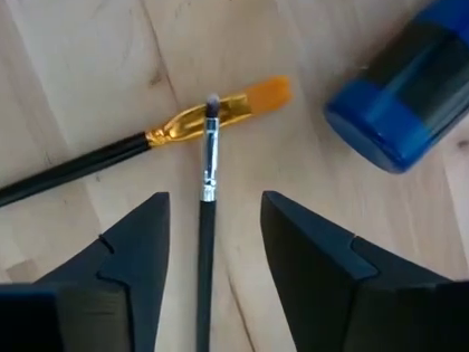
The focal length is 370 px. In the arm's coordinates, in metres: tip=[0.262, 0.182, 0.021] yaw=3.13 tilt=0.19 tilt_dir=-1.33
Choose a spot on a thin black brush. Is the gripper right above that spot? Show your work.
Thin black brush: pixel (208, 173)
Going straight down, the gripper lands at: (221, 184)
Offset right in the image ~ -0.005 m
Offset up in the image ~ 0.004 m
Image right, in the arm's axes = (cos(yaw), sin(yaw)) = (cos(3.13), sin(3.13)) = (-1.000, 0.012)
Image up, in the arm's axes = (-sin(yaw), cos(yaw)) = (-0.012, -1.000)
Move = offset right * image right + offset up * image up = -0.005 * (-1.000, 0.012) + 0.004 * (-0.012, -1.000) = (0.005, -0.004) m
Target = tip + move = (0.262, 0.182) + (0.005, -0.004) = (0.267, 0.178) m
Distance to move = sqrt(0.005**2 + (-0.004)**2) = 0.006 m
Lined up (within 0.02 m)? 0.006 < 0.02, so yes
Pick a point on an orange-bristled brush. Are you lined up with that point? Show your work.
Orange-bristled brush: pixel (57, 178)
Going straight down, the gripper lands at: (221, 184)
Offset right in the image ~ -0.060 m
Offset up in the image ~ 0.001 m
Image right, in the arm's axes = (cos(yaw), sin(yaw)) = (cos(3.13), sin(3.13)) = (-1.000, 0.012)
Image up, in the arm's axes = (-sin(yaw), cos(yaw)) = (-0.012, -1.000)
Move = offset right * image right + offset up * image up = -0.060 * (-1.000, 0.012) + 0.001 * (-0.012, -1.000) = (0.060, -0.002) m
Target = tip + move = (0.262, 0.182) + (0.060, -0.002) = (0.322, 0.180) m
Distance to move = sqrt(0.060**2 + (-0.002)**2) = 0.060 m
Lined up (within 0.02 m)? 0.060 >= 0.02, so no
